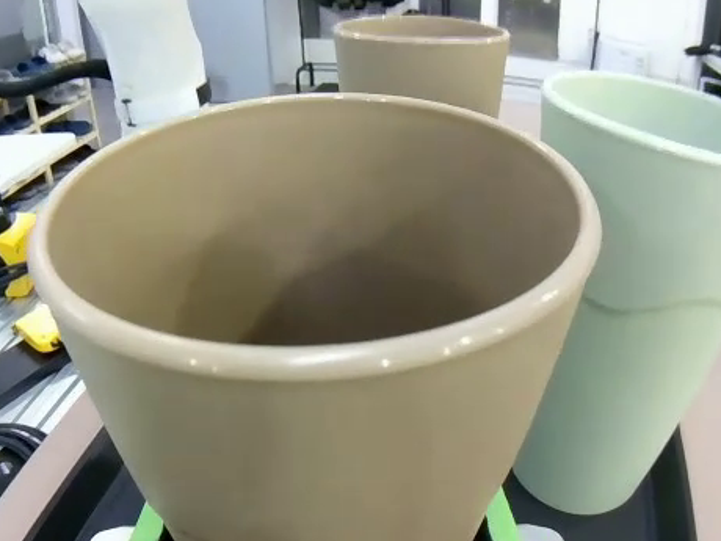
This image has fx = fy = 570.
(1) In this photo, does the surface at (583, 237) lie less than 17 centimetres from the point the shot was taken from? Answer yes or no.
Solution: yes
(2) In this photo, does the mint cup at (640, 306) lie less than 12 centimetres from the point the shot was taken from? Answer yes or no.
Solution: no
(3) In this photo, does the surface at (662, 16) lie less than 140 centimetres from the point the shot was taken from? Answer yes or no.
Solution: no
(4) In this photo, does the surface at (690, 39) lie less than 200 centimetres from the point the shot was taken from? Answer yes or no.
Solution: no
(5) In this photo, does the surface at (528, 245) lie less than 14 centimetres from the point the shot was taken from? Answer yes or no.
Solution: yes
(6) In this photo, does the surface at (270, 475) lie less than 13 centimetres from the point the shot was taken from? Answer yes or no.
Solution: yes
